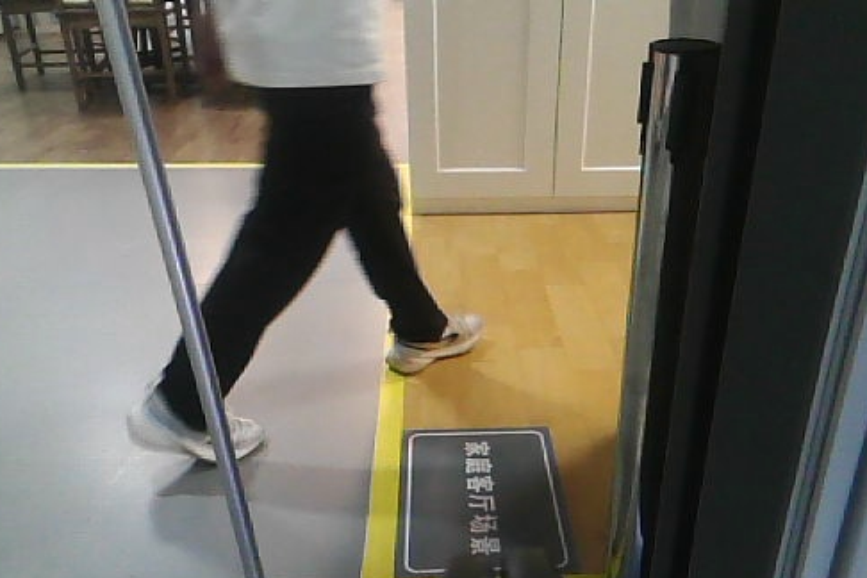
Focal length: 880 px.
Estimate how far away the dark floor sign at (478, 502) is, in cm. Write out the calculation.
Physical size: about 30.3 cm
Endpoints: (402, 504), (563, 500)
Apparent size = sqrt((563 - 402)^2 + (504 - 500)^2) = 161 px
Depth = focal length * physical size / apparent size = 880 * 30.3 / 161 = 165.6 cm
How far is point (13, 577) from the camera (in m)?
1.515
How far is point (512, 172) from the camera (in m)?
3.063
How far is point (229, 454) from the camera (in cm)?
110.9
